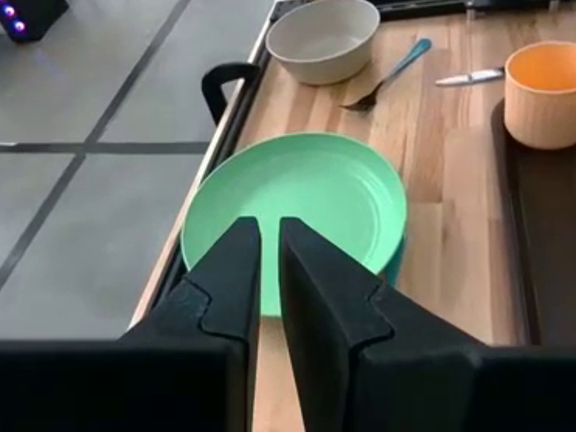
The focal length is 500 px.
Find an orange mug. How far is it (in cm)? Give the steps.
Pixel: (555, 69)
Endpoints: (570, 44), (570, 145)
Size in pixels = 145 − 44 = 101 px
Actual size ≈ 10.7 cm
Depth = focal length × actual size ÷ size in pixels = 500 × 10.7 ÷ 101 = 53.0 cm
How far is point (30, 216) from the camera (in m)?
2.179
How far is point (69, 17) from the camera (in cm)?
365.0
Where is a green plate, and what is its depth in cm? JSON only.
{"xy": [312, 176], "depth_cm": 63.3}
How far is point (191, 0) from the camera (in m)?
3.183
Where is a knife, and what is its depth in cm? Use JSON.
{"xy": [464, 80], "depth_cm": 67.3}
